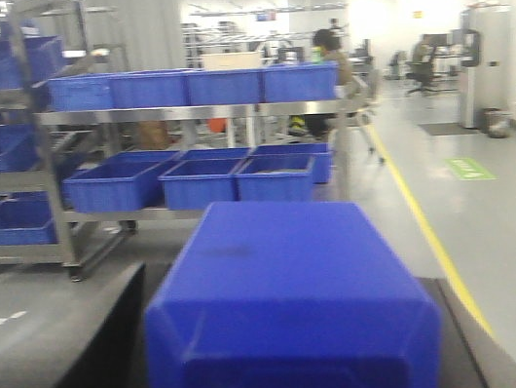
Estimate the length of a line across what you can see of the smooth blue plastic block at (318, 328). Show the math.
Actual span ≈ 4.2 cm
Edge pixels: (145, 328), (439, 328)
Span in the image = 439 − 145 = 294 px
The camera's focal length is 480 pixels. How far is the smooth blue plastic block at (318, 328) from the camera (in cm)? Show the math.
Distance = focal length × actual span / span in the image = 480 × 4.2 / 294 = 6.9 cm
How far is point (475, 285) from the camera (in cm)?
226.1
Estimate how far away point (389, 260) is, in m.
0.084
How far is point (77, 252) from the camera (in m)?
2.471
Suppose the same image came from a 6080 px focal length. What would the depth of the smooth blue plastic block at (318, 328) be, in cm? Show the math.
Distance = focal length × actual span / span in the image = 6080 × 4.2 / 294 = 86.9 cm
